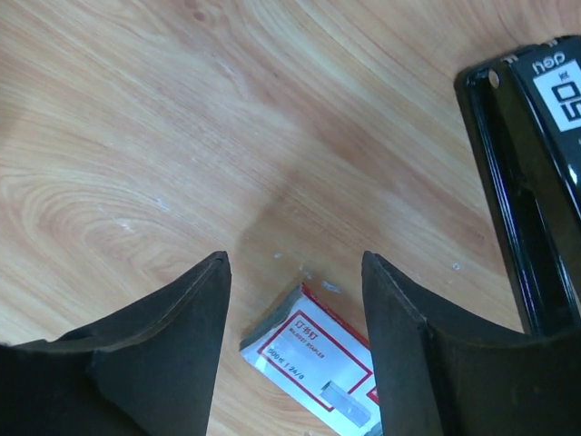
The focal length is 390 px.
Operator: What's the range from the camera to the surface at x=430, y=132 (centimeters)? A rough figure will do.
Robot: Along the camera's viewing axis, the surface at x=430, y=132 is 15 centimeters out.
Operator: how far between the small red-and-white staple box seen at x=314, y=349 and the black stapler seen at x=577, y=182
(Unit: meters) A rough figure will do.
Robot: Going straight from the small red-and-white staple box seen at x=314, y=349 to the black stapler seen at x=577, y=182 covers 0.11 meters.
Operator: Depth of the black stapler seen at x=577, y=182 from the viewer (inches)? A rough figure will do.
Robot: The black stapler seen at x=577, y=182 is at a depth of 4 inches.
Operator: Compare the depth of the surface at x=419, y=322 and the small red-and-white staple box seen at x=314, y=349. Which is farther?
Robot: In terms of distance to the camera, between the surface at x=419, y=322 and the small red-and-white staple box seen at x=314, y=349 the larger belongs to the small red-and-white staple box seen at x=314, y=349.
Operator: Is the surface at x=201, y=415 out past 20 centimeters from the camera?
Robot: Nope
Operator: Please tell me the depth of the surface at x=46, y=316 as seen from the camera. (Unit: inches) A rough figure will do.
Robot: The surface at x=46, y=316 has a depth from the camera of 7 inches.
